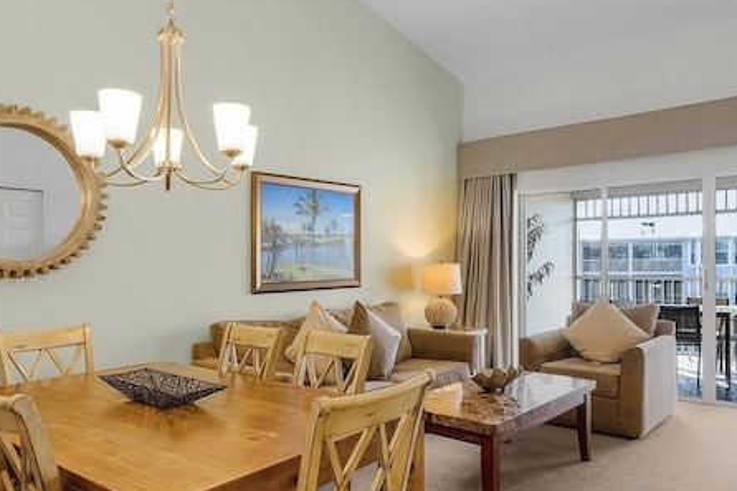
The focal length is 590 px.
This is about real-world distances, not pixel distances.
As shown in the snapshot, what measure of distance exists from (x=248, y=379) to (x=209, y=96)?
7.14 ft

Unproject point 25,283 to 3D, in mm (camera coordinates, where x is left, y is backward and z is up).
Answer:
(1718, -3125, -197)

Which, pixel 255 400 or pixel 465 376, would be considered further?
pixel 465 376

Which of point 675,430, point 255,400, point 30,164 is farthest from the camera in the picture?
point 675,430

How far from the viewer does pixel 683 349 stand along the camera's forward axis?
5103mm

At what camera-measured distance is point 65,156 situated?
326cm

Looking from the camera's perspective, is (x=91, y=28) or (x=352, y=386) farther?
(x=91, y=28)

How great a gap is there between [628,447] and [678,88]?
2917 mm

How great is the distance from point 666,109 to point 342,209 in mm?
2728

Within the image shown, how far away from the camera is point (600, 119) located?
16.7ft

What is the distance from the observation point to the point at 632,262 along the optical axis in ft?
17.0

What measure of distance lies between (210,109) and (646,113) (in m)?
3.40

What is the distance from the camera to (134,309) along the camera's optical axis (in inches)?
139

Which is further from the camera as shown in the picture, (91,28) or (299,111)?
(299,111)

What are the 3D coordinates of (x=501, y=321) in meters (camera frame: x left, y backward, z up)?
(-1.29, -5.62, -0.73)

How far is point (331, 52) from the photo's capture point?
4.78m

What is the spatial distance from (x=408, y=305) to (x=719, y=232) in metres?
2.70

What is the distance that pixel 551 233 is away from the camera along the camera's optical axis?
18.6 feet

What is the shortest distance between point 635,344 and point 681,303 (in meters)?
1.23

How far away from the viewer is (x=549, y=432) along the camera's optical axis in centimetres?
398

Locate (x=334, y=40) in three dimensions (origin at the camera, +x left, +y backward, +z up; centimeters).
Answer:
(25, -480, 160)

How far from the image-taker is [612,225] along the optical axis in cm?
526

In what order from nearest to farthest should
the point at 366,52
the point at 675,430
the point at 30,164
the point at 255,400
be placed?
the point at 255,400
the point at 30,164
the point at 675,430
the point at 366,52
